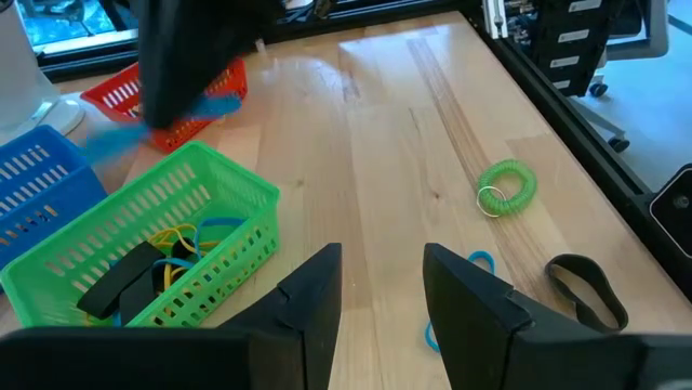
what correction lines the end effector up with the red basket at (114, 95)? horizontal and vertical Left: 11.2 inches / up: 1.2 inches
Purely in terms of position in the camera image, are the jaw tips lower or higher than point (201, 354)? Higher
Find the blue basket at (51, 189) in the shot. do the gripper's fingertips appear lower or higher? Lower
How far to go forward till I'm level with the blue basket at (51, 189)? 6.5 inches
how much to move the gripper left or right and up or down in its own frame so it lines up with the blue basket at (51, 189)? Left: 9.8 inches / down: 1.3 inches
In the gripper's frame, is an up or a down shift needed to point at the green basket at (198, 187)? Down
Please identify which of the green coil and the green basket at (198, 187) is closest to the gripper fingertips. The green coil
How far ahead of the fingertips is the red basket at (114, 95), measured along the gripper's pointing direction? 12.6 inches
